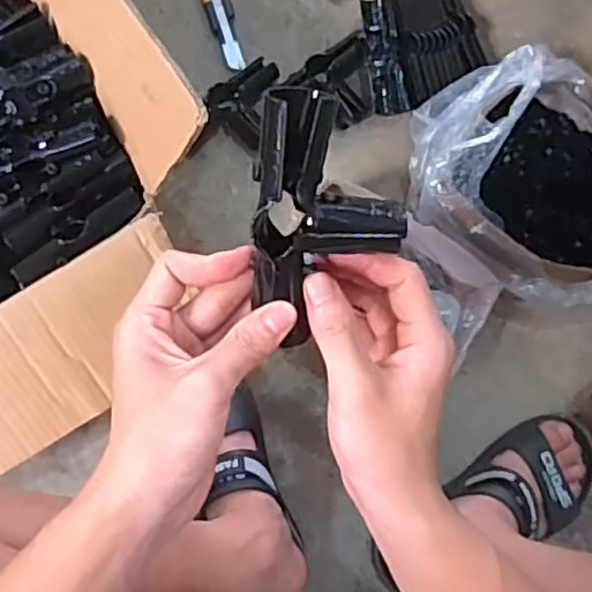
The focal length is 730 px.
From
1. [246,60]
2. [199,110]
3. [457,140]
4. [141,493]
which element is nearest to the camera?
[141,493]

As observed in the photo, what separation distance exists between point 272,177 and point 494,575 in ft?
0.761

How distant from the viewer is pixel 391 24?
0.790 metres

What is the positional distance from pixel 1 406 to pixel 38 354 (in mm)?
57

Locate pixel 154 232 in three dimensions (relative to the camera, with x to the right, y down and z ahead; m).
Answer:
(-0.130, -0.058, 0.660)

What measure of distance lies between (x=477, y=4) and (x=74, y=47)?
18.68 inches

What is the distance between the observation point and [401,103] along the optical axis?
800mm

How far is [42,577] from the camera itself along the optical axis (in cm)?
34.0

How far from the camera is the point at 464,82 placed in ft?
2.544

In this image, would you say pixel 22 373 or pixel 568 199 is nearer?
pixel 22 373

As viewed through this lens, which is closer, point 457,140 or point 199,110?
point 199,110

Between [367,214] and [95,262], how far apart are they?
35.6cm

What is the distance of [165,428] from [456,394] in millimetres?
512

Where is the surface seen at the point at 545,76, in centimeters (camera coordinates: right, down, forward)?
(25.0, -22.0, 73.1)

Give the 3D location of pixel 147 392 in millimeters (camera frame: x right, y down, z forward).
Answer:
(-72, 47, 354)

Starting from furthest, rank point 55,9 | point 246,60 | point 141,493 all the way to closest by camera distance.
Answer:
1. point 246,60
2. point 55,9
3. point 141,493

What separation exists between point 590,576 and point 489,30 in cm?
57.9

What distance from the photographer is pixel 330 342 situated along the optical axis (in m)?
0.373

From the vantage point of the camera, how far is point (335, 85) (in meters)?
0.803

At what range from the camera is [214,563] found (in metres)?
0.609

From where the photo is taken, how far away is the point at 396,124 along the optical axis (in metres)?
0.823

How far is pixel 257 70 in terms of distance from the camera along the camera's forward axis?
0.788 metres

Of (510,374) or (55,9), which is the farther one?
(510,374)
